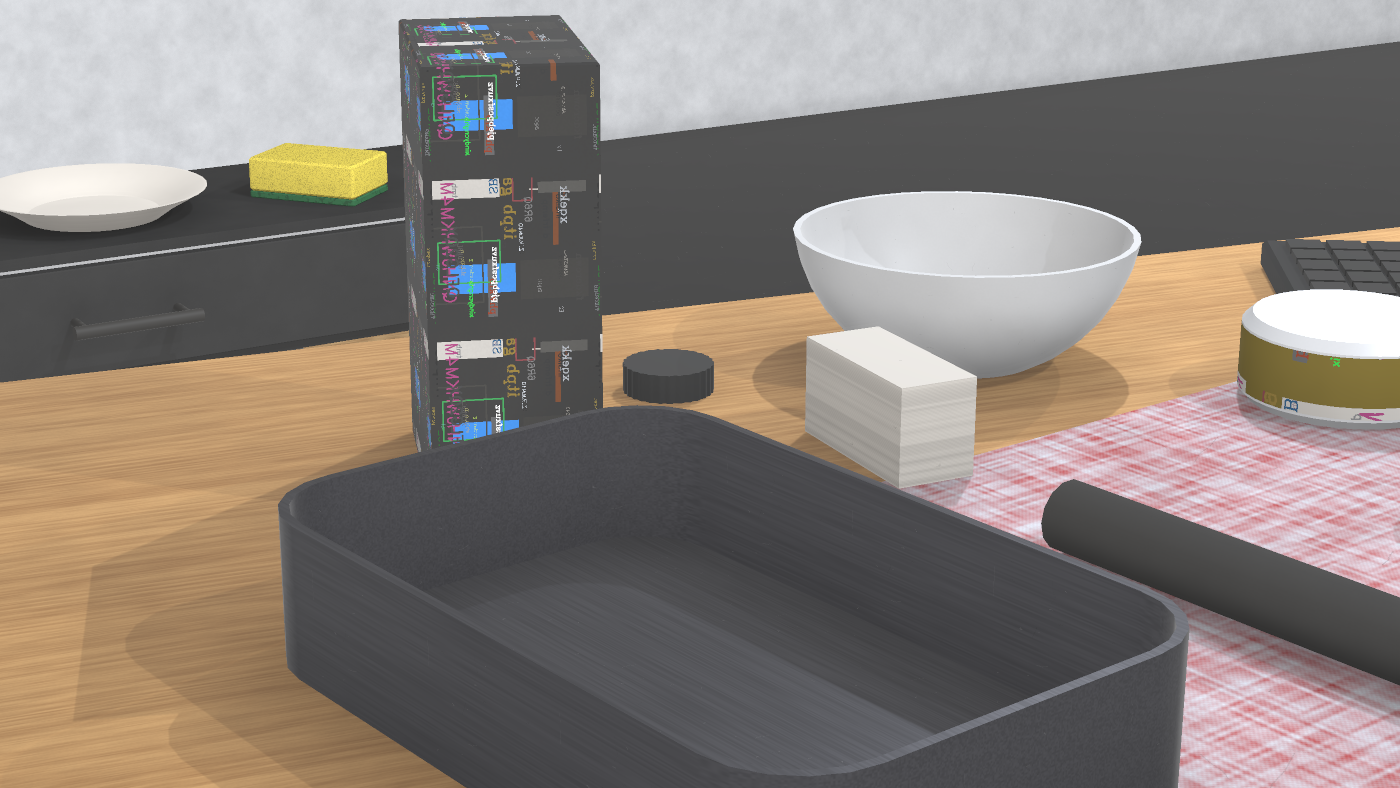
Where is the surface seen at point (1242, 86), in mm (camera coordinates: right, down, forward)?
(1184, -671, 5298)

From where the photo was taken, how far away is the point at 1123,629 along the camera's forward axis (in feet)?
2.21

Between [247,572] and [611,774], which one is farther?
[247,572]

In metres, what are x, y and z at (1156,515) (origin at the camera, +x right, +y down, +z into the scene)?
(0.148, 0.039, 0.785)

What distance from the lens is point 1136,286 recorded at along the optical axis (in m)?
1.14

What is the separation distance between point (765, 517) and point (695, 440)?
0.04 m

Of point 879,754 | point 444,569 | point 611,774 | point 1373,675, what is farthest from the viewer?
point 444,569

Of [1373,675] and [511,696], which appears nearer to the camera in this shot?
[511,696]

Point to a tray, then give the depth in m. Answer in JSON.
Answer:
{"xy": [714, 621], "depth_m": 0.759}

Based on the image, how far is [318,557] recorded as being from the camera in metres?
0.70

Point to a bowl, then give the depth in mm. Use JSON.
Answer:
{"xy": [971, 244], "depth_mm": 1085}

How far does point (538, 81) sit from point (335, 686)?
0.724 ft

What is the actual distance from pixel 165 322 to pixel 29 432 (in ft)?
3.36

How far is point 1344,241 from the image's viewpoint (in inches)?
45.50

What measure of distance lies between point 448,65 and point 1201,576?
29.5 centimetres

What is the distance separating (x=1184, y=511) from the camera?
0.86 meters

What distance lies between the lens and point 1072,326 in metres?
0.98

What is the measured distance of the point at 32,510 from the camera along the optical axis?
0.86 m

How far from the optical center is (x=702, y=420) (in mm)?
804
